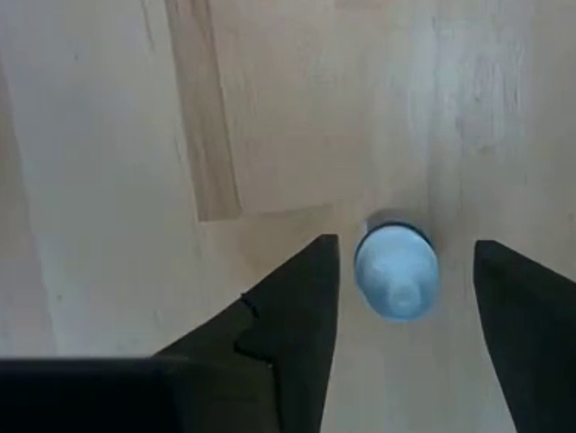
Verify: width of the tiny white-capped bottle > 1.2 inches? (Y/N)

N

